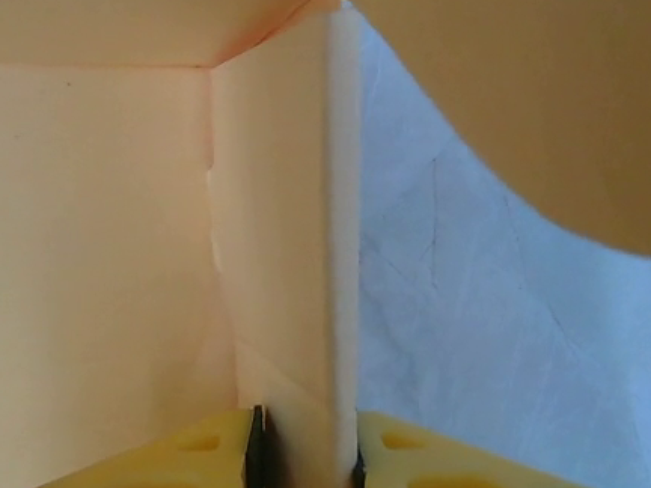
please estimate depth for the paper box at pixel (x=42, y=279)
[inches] Roughly 3.7 in.
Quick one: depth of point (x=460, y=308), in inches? Roughly 5.2 in.
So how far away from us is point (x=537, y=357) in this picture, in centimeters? Roughly 14.5 cm.
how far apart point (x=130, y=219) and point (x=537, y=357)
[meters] Roughly 0.100 m.
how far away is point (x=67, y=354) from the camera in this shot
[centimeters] Roughly 9.8 cm.
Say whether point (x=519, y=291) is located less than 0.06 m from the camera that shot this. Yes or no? No.
